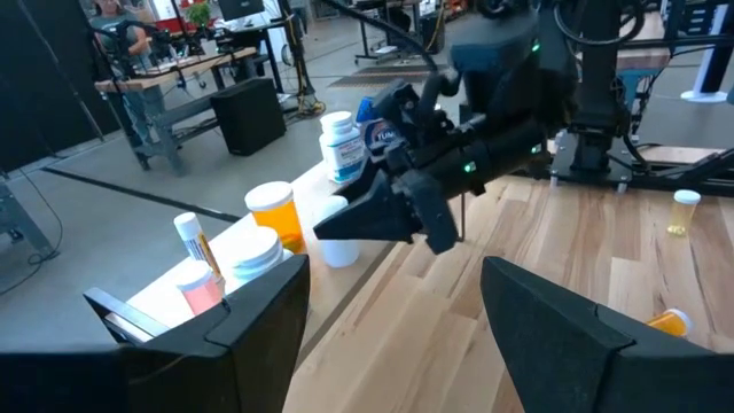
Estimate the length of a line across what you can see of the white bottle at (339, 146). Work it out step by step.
Real span ~ 5.4 cm
Endpoints: (323, 151), (363, 141)
Apparent span = sqrt((363 - 323)**2 + (151 - 141)**2) = 41 px
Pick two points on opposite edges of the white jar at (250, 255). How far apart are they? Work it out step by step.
Real span ~ 3.5 cm
Endpoints: (231, 268), (278, 238)
Apparent span = sqrt((278 - 231)**2 + (268 - 238)**2) = 56 px
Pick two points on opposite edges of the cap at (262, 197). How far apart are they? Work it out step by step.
Real span ~ 4.3 cm
Endpoints: (246, 202), (291, 190)
Apparent span = sqrt((291 - 246)**2 + (202 - 190)**2) = 47 px
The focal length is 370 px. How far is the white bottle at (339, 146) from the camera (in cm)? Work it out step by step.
Depth = focal length * real span / apparent span = 370 * 5.4 / 41 = 48.7 cm
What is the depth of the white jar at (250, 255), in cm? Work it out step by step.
Depth = focal length * real span / apparent span = 370 * 3.5 / 56 = 23.1 cm
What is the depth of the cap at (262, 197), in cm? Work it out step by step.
Depth = focal length * real span / apparent span = 370 * 4.3 / 47 = 33.9 cm
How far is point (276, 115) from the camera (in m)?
3.66
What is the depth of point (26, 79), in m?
3.71
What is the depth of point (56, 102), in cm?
393.4
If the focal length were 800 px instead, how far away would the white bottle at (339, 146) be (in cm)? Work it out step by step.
Depth = focal length * real span / apparent span = 800 * 5.4 / 41 = 105.4 cm
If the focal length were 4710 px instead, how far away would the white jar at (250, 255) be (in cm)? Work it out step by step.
Depth = focal length * real span / apparent span = 4710 * 3.5 / 56 = 294.4 cm
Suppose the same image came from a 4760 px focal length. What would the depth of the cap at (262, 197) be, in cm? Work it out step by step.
Depth = focal length * real span / apparent span = 4760 * 4.3 / 47 = 435.5 cm
